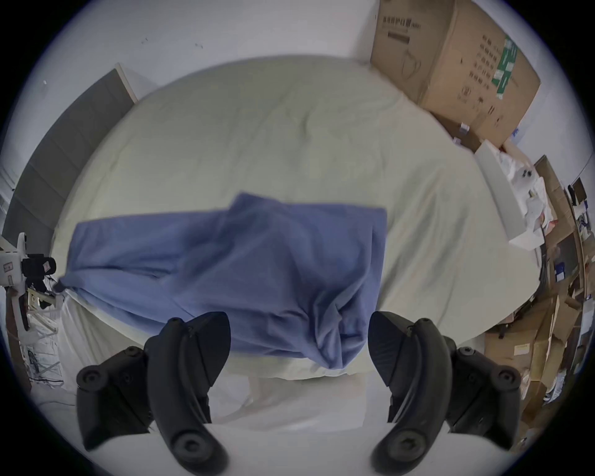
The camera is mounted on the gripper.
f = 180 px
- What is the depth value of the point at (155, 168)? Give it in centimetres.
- 26.3cm.
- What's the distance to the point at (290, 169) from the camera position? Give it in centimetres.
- 24.4cm.
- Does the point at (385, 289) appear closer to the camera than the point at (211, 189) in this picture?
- Yep.
